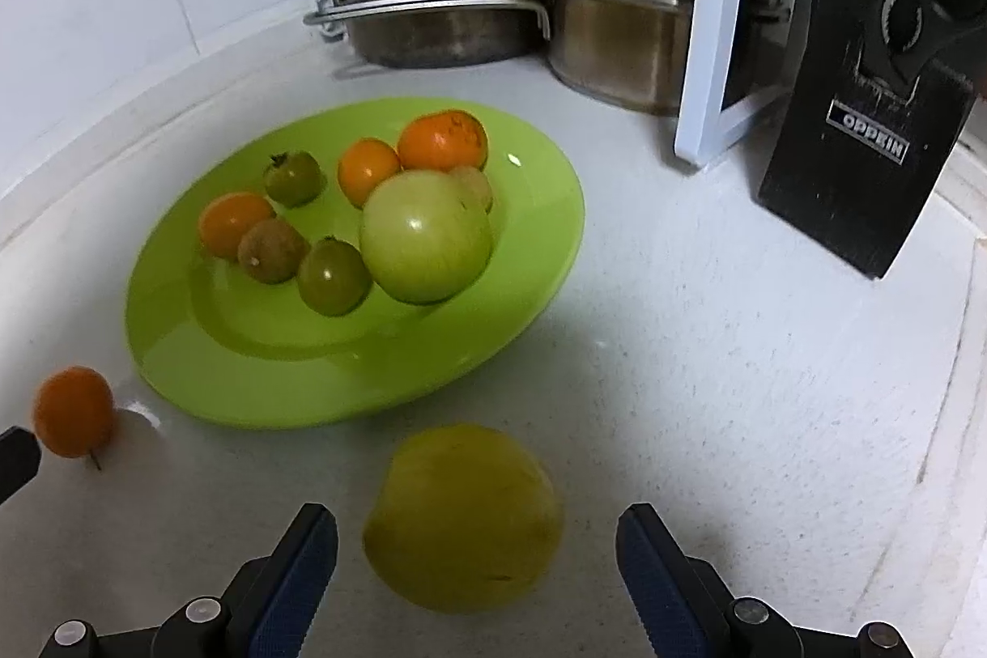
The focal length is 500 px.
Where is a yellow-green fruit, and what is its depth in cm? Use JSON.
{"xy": [462, 519], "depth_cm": 10.6}
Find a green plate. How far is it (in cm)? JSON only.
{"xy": [519, 304], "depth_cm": 17.0}
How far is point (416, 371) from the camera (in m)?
0.160
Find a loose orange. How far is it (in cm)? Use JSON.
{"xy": [74, 411], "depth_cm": 15.0}
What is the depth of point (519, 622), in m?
0.130
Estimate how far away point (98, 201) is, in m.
0.296
